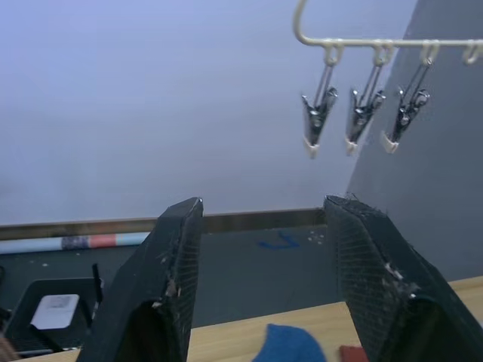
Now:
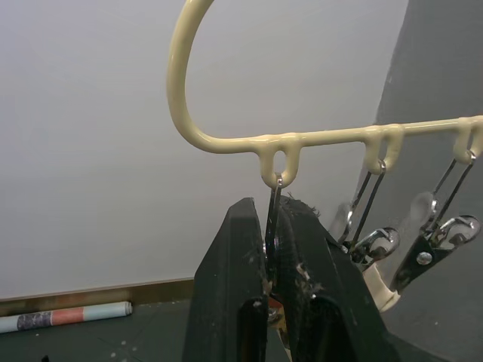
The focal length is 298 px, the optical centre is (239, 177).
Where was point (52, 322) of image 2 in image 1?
[90, 245]
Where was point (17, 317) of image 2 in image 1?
[61, 239]
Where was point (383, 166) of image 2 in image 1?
moved
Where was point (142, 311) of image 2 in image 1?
hidden
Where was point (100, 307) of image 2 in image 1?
[130, 235]
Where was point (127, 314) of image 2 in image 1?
hidden
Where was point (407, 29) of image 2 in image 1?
out of view
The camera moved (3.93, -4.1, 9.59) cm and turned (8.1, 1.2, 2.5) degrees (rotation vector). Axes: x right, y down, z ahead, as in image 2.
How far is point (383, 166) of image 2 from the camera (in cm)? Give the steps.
Match in image 1: it moved, so can't triangulate
Depth by eye ≈ 11.1 cm
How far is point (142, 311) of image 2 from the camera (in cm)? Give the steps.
Match in image 1: hidden, so can't triangulate
Depth by eye ≈ 104.5 cm
